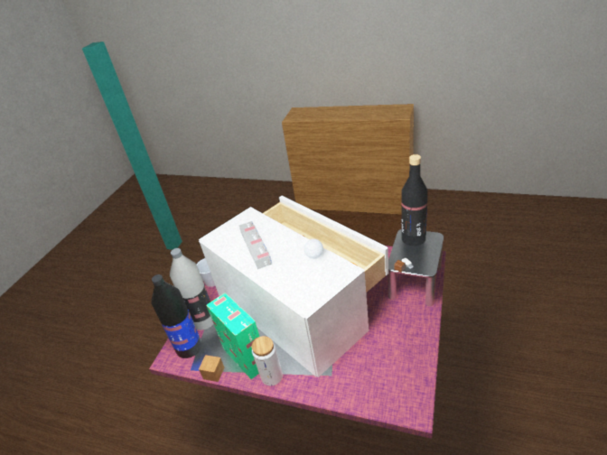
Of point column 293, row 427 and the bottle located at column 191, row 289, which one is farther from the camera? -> point column 293, row 427
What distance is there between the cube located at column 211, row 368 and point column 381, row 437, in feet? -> 3.8 feet
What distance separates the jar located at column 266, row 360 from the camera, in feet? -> 3.9 feet
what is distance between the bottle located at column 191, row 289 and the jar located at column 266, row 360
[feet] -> 1.1 feet
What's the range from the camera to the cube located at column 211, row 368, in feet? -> 4.2 feet
